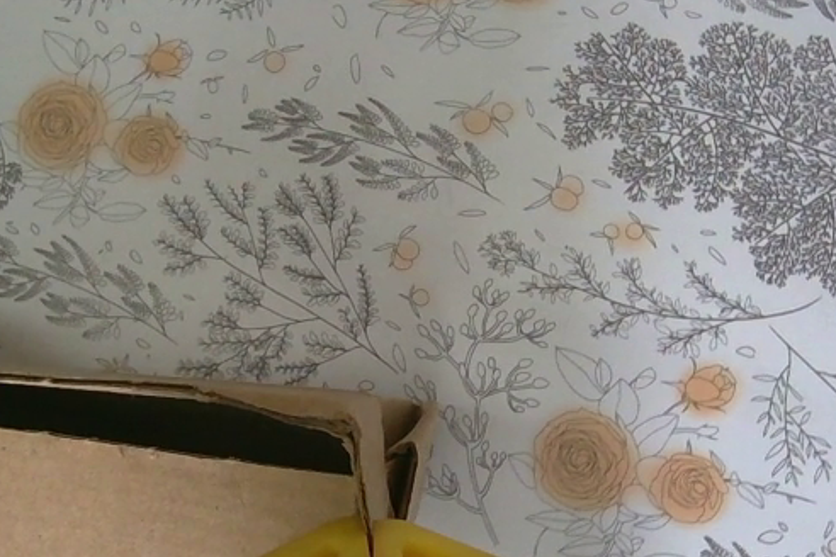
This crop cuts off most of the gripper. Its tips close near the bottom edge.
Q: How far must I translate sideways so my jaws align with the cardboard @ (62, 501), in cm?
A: Left by 5.1cm.
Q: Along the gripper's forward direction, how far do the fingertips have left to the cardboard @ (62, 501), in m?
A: Approximately 0.016m.
